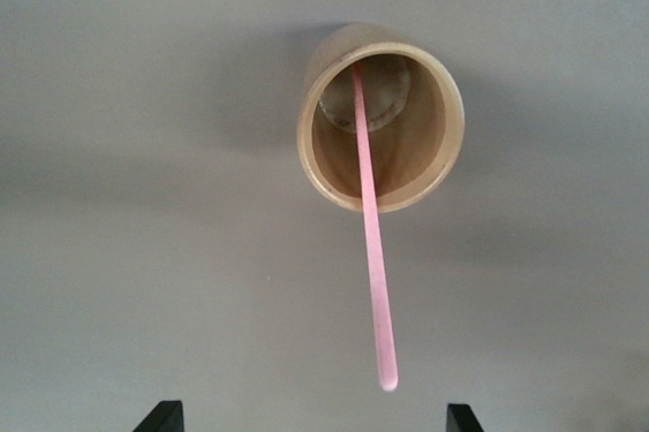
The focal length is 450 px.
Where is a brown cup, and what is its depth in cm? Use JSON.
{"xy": [410, 92], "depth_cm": 31.1}
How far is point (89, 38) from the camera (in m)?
0.298
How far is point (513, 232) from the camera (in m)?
0.396
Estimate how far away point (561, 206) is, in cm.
38.5
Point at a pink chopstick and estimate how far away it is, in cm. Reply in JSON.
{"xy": [377, 274], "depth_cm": 20.7}
